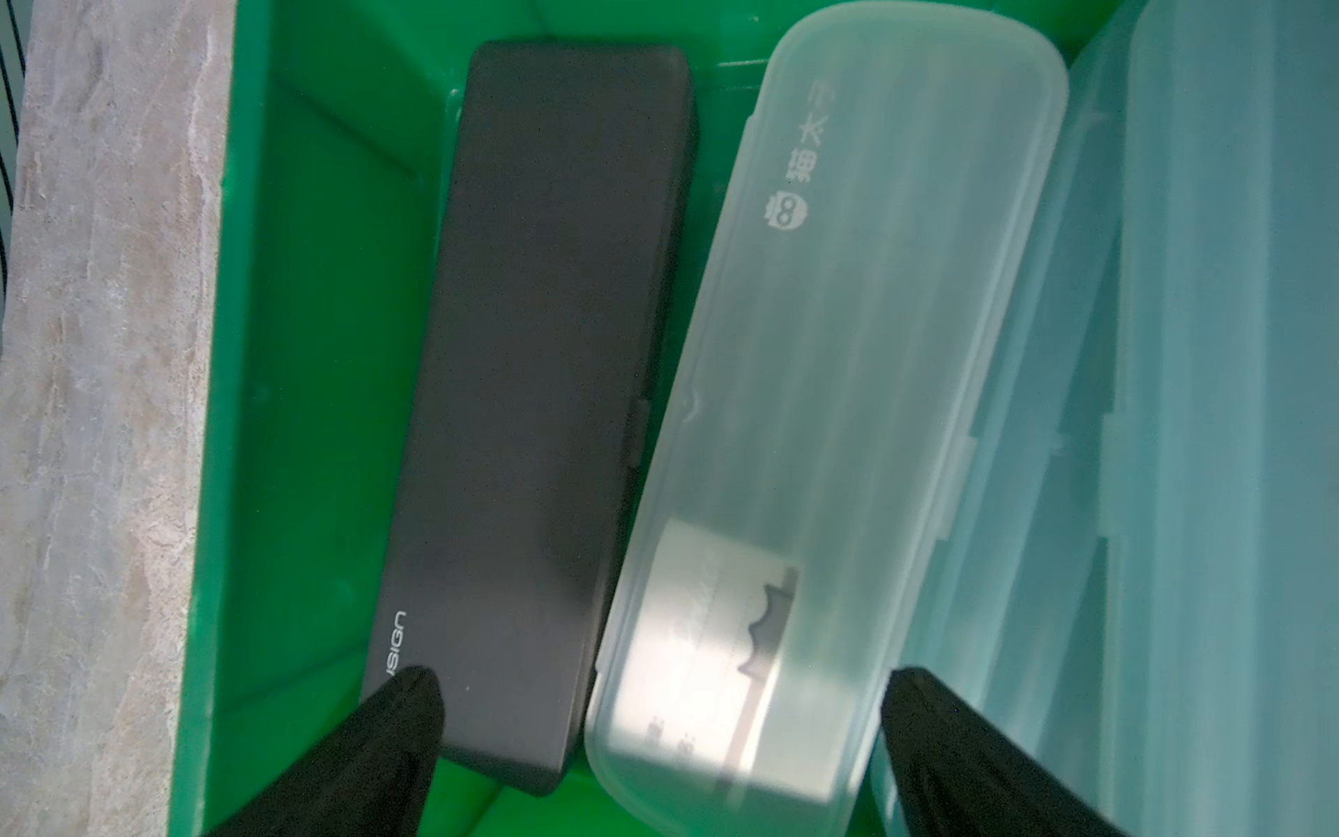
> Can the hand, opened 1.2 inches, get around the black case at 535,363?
no
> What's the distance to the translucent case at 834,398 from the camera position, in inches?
4.8
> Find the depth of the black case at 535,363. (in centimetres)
13.4
